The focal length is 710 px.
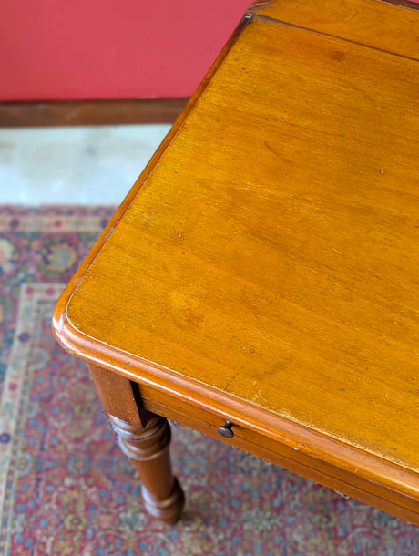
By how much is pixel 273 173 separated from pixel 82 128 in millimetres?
1258

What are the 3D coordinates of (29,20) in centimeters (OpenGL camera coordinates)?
(-47, 68, -188)

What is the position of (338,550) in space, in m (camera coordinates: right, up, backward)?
(0.27, -0.58, -1.48)

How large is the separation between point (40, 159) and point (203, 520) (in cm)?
116

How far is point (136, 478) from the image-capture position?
1581 millimetres

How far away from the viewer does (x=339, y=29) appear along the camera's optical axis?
116 centimetres

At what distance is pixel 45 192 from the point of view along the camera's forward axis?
6.65 ft

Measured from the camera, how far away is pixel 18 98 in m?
2.11

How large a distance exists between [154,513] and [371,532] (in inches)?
18.4

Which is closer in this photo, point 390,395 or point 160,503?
point 390,395

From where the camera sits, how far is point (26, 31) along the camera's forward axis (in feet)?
6.27

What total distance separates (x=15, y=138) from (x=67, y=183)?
26 centimetres

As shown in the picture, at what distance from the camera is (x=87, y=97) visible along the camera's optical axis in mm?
2089

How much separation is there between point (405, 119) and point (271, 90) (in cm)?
21

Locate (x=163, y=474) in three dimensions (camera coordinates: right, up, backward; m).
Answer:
(-0.09, -0.37, -1.32)

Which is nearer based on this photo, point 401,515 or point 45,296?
point 401,515

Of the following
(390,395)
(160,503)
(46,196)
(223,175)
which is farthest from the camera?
(46,196)

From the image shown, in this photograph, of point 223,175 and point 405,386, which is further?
point 223,175

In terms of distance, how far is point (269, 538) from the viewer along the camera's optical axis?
1.50m

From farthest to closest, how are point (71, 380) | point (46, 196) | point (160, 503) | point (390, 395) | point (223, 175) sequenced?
point (46, 196) > point (71, 380) > point (160, 503) > point (223, 175) > point (390, 395)

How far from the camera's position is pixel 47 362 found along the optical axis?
1.74 m

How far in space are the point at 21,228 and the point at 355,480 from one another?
133 centimetres

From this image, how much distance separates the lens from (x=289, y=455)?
935 millimetres
